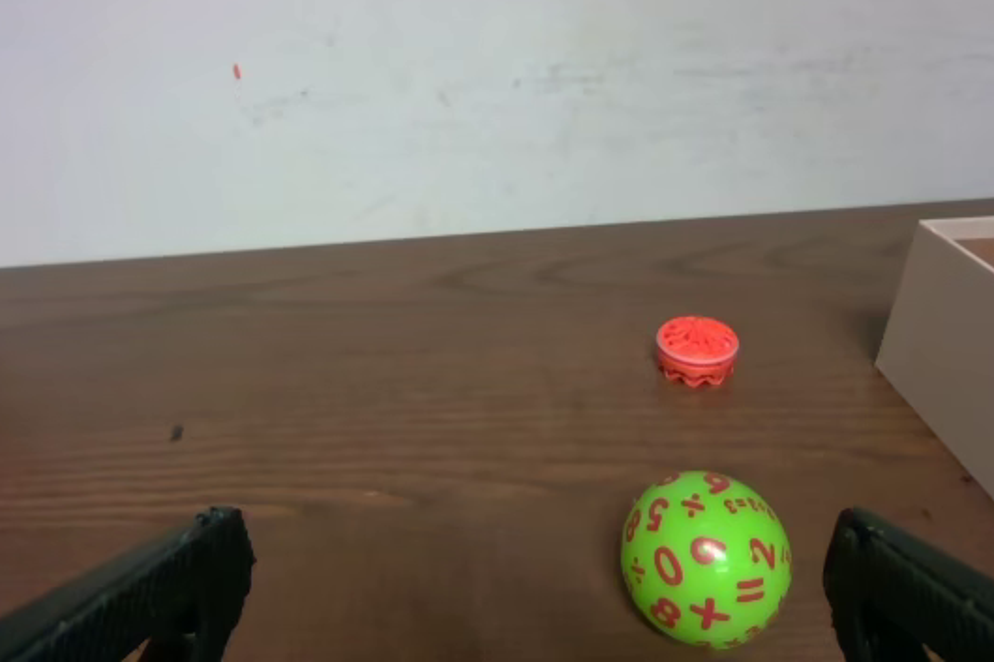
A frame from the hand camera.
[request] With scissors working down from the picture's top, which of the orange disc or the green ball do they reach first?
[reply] the orange disc
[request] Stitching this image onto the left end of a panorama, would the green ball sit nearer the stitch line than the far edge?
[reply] yes
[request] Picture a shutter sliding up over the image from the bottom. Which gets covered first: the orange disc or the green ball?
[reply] the green ball
